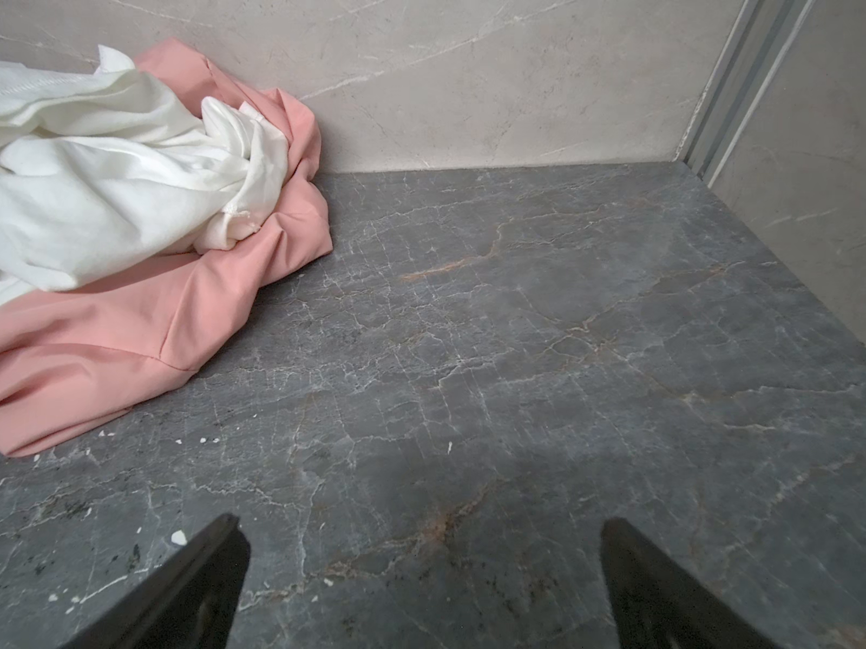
**What direction, left or right, puts the gripper in line with the salmon-pink garment located at (60, 359)?**
left

**I need to center on the white garment located at (78, 177). Shift left or right?**
left

**Would the hand remain short of the white garment located at (78, 177) following a 0.2 metres forward move along its axis?**
no

